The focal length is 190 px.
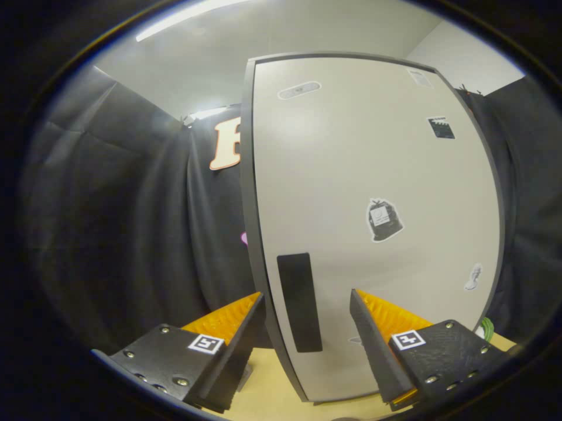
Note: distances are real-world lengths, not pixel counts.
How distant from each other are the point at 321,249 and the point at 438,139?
22.5 cm

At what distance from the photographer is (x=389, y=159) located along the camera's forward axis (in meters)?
0.185

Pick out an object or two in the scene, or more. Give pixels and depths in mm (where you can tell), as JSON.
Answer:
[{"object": "dark upright handle strip", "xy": [300, 300]}, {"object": "black cloth wall", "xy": [123, 234]}, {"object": "shoe cabinet door", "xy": [374, 222], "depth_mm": 182}]

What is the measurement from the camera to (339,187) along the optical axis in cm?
19.4

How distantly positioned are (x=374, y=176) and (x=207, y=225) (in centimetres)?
87.2

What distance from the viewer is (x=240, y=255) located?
0.899 meters

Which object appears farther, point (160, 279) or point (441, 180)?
point (160, 279)

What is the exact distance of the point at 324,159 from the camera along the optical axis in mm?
200

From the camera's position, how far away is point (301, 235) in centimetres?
19.6

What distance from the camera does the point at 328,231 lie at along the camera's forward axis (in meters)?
0.191

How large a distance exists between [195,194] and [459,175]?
3.368ft

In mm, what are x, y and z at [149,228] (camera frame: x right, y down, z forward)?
(-616, 84, 736)

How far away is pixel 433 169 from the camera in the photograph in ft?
0.562

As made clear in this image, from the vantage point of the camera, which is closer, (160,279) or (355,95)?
(355,95)

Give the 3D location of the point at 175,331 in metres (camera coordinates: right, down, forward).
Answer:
(-0.061, 0.072, 0.072)

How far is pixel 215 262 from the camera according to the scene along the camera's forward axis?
88.4 cm

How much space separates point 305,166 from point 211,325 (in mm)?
189
